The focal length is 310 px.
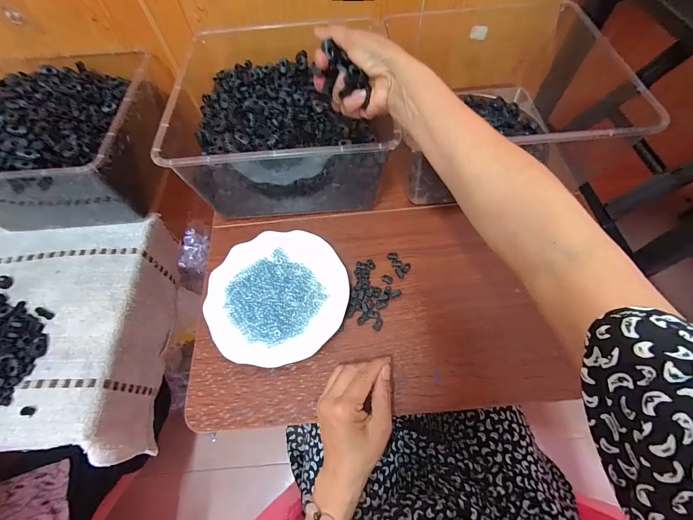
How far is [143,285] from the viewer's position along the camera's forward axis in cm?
49.9

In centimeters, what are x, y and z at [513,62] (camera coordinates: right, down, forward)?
(31.8, -37.3, 59.0)

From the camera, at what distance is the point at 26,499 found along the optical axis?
1.475ft

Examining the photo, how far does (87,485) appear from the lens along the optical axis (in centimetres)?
51.3

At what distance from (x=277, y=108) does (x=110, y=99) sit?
258mm

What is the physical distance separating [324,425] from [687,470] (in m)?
0.260

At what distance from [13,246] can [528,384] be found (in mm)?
786

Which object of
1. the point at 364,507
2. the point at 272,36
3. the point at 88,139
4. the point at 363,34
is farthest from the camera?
the point at 272,36

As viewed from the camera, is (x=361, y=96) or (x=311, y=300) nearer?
(x=361, y=96)

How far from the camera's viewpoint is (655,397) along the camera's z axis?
0.494ft

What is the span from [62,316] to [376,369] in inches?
17.94

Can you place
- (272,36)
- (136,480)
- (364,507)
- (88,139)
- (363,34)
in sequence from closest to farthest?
(363,34) < (364,507) < (88,139) < (272,36) < (136,480)

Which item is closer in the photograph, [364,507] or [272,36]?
[364,507]

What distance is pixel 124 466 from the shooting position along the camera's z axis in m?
0.587

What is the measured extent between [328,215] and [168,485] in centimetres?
91.0

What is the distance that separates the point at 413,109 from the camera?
0.309 metres

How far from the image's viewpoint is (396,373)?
1.243 feet

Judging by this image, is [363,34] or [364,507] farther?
[364,507]

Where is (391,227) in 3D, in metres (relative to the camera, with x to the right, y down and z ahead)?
(0.067, -0.048, 0.467)

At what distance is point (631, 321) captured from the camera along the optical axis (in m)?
0.173

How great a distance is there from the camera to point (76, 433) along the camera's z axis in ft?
1.250

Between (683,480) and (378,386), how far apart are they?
233 millimetres

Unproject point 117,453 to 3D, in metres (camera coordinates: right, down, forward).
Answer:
(-0.306, 0.258, 0.415)
